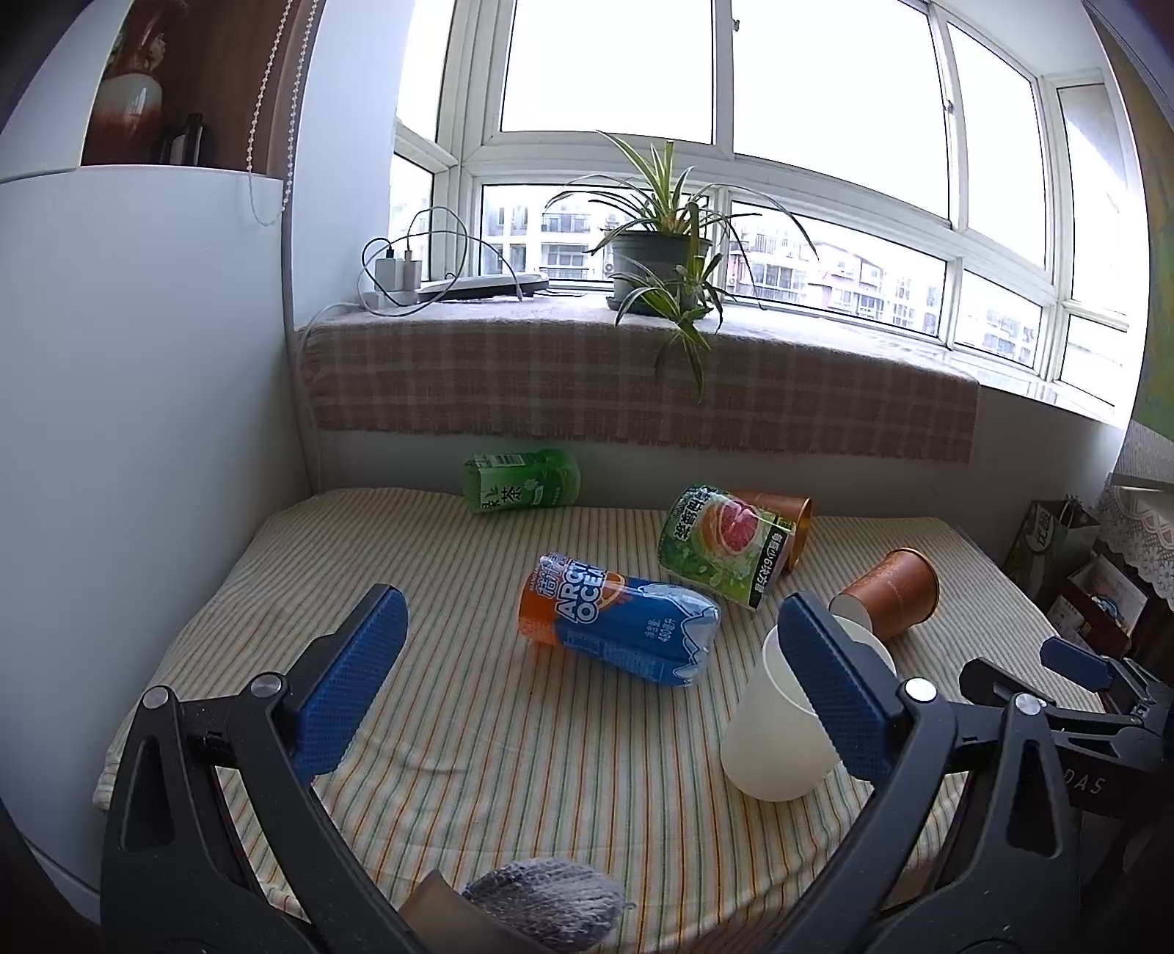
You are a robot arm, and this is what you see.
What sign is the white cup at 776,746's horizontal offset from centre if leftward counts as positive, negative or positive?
negative
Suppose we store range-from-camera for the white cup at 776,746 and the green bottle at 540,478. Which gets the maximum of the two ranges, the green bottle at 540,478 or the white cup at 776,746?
the green bottle
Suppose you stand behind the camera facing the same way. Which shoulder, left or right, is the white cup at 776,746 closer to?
right
